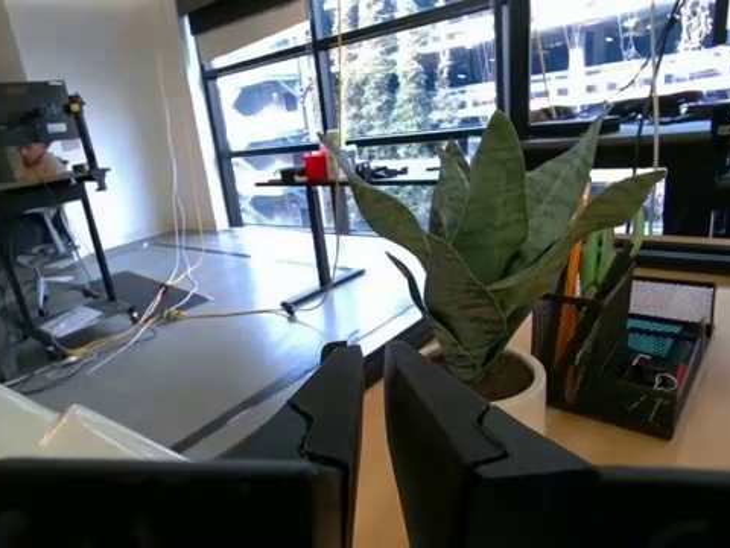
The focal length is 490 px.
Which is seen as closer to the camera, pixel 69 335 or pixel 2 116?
pixel 2 116

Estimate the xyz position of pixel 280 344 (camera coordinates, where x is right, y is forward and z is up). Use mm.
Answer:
(-437, 2498, -363)

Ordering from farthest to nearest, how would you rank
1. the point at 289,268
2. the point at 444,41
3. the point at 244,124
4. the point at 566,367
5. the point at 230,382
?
1. the point at 244,124
2. the point at 289,268
3. the point at 444,41
4. the point at 230,382
5. the point at 566,367

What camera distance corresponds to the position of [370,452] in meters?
0.374

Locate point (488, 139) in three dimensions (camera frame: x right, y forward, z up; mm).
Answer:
(61, 252, 67)

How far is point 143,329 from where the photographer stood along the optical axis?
2.839 metres

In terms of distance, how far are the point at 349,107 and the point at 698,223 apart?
10.046ft

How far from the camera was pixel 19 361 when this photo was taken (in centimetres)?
255.0

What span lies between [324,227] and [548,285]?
10.285ft

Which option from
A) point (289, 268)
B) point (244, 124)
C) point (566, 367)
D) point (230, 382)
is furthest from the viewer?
point (244, 124)

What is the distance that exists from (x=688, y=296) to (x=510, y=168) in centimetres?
35.5

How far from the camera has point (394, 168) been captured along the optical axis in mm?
2404

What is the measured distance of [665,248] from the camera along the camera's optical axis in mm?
729

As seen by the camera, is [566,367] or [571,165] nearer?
[571,165]

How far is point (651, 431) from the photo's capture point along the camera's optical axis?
0.365 m

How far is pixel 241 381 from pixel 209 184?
3129 millimetres

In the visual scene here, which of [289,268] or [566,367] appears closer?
[566,367]

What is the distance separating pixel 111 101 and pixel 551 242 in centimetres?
487.0

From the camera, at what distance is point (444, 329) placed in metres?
0.308

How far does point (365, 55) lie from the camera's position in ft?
11.469

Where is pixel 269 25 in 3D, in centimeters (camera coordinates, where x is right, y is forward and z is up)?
(-78.1, 397.2, 202.8)

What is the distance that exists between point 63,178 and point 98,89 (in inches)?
84.82

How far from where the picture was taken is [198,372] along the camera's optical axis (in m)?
2.285
